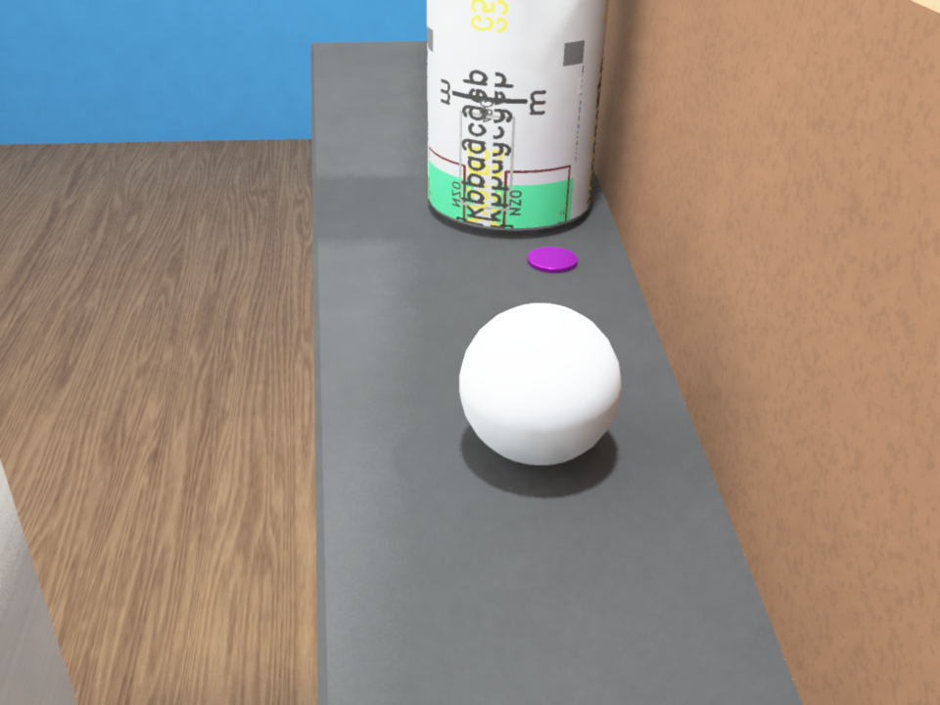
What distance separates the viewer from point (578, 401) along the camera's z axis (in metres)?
0.208

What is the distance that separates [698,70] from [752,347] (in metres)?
0.086

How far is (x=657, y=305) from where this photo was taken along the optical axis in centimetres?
29.0

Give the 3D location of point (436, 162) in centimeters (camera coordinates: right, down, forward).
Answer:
(-1.3, -7.3, 35.0)

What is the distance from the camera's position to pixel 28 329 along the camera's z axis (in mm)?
2080

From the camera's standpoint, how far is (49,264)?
2363 mm

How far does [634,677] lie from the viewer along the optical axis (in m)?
0.176

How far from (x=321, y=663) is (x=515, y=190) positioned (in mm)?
204

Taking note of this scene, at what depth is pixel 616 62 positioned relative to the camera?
362 millimetres

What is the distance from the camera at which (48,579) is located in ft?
4.676

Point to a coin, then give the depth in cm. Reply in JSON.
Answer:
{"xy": [552, 259], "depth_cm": 32.8}

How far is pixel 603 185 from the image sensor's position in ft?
1.280

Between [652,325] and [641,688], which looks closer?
[641,688]

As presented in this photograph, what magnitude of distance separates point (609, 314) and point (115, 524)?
142.5 cm

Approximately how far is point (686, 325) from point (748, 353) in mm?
53

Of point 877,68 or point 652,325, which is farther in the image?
point 652,325

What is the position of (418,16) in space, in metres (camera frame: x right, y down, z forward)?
(-0.174, -1.137, 3.082)

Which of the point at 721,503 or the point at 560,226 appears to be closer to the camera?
the point at 721,503
